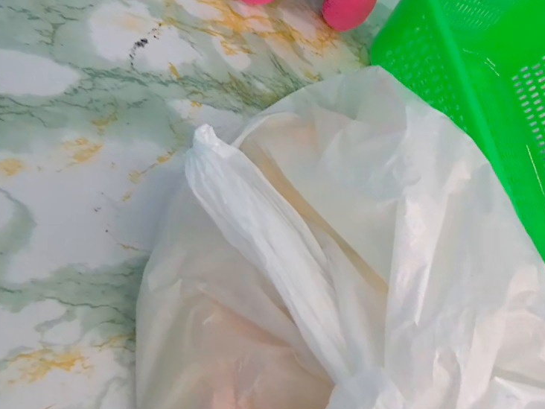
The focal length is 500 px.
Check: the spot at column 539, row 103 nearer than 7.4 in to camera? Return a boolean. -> False
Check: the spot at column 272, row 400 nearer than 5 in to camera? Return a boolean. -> False
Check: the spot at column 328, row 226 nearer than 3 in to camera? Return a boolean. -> False
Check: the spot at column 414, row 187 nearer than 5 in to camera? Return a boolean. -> False
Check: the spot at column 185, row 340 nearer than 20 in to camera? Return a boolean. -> True
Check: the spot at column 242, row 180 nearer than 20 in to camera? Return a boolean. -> True
